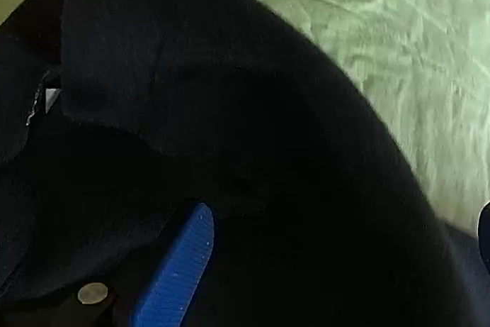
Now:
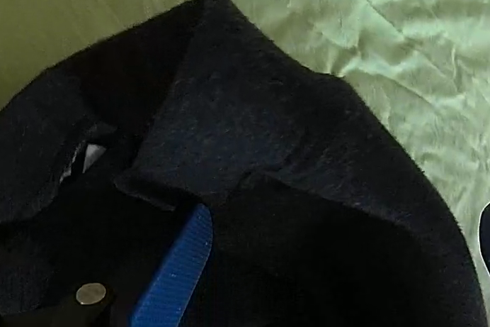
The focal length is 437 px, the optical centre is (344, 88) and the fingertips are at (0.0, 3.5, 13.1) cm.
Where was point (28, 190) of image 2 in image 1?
[4, 137]
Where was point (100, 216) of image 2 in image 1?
[65, 150]
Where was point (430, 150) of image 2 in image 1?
[358, 51]
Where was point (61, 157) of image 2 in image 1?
[25, 104]
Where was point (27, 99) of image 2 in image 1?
out of view
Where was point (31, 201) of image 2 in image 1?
[9, 146]
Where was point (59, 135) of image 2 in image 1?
[18, 87]
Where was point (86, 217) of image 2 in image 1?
[53, 153]
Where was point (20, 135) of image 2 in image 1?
out of view
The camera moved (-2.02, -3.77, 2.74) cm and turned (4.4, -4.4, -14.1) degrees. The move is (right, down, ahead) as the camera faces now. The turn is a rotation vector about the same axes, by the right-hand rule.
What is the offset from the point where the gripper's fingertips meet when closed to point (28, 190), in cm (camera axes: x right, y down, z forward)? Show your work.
In image 1: (4, 137)
Lens distortion: too large to triangulate
Estimated depth ≈ 11.9 cm
Right of the camera ≈ -10.9 cm
Down from the camera ≈ 3.5 cm
From the fingertips = (right, down, depth) - fingertips = (-10.9, 3.5, 11.9) - (0.0, 3.5, 13.1) = (-10.9, 0.0, -1.2) cm
If I closed now, would that point be between the fingertips? no
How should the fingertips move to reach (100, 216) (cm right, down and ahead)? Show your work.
In image 1: (65, 150)
Lens distortion: too large to triangulate
Estimated depth ≈ 14.0 cm
Right of the camera ≈ -9.1 cm
Down from the camera ≈ 4.8 cm
From the fingertips = (right, down, depth) - fingertips = (-9.1, 4.8, 14.0) - (0.0, 3.5, 13.1) = (-9.1, 1.3, 0.9) cm
If I closed now, would that point be between the fingertips? no
